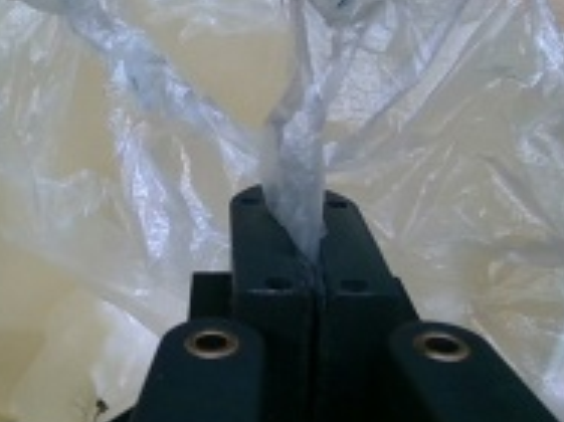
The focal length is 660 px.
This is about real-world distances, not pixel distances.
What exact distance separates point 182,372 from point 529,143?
0.11 metres

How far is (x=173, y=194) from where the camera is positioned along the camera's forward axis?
13.6cm

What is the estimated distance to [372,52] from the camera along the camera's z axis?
0.14m

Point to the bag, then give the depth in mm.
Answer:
(408, 85), 137 mm

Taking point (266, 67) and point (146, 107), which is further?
point (266, 67)

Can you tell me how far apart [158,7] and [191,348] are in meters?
0.11

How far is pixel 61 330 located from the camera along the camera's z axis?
9.96 inches

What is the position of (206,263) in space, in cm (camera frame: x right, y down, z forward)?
(-1.6, 1.1, 13.3)

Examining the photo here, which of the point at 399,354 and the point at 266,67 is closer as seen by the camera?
the point at 399,354

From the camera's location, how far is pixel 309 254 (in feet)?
0.29

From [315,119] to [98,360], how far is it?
0.567 feet

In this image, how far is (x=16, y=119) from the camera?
152 mm

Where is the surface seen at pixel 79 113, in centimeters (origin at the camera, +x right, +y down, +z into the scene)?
(-4.8, -2.3, 15.3)

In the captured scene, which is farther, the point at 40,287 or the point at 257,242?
the point at 40,287

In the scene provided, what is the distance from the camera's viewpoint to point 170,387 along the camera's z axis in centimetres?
6.3

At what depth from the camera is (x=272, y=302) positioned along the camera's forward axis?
0.08 metres

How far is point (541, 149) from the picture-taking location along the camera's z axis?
0.495ft

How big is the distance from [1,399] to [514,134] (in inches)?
7.84
